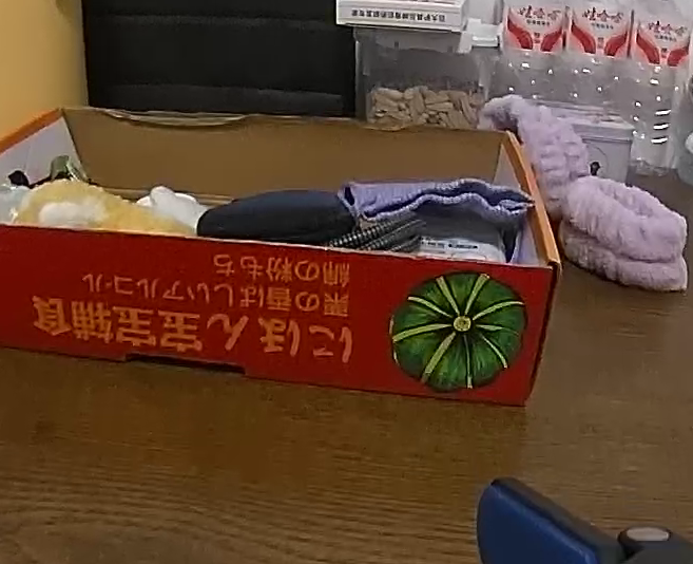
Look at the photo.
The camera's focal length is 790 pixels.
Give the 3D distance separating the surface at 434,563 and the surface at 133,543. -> roughly 11 cm
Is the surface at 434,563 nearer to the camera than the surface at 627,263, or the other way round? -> the surface at 434,563
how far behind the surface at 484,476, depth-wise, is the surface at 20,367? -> roughly 5 cm
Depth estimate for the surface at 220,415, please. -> roughly 33 cm
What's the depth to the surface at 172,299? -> roughly 34 cm
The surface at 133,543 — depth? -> roughly 26 cm
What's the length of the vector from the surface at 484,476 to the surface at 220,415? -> roughly 11 cm
